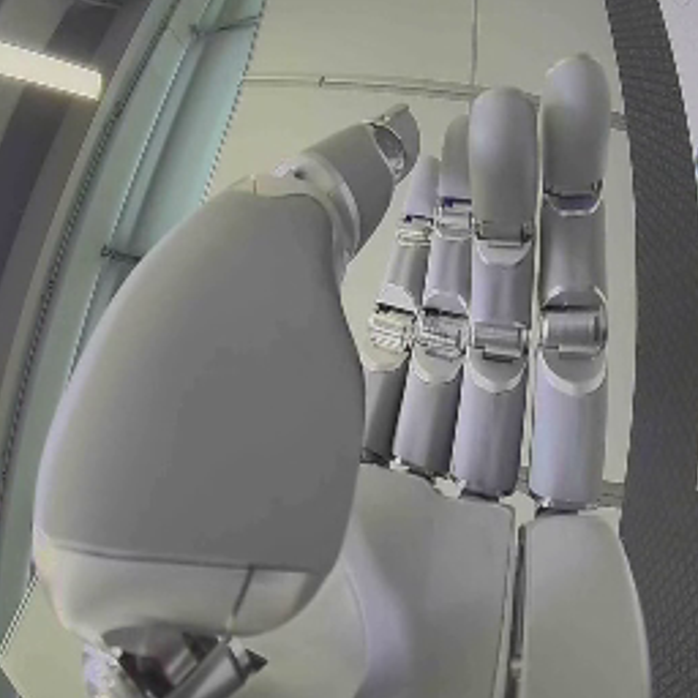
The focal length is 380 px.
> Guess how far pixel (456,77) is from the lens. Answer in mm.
1023
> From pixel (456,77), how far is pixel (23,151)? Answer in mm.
1944
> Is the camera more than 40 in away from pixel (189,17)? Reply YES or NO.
YES.
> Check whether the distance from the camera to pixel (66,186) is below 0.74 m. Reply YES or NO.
NO.
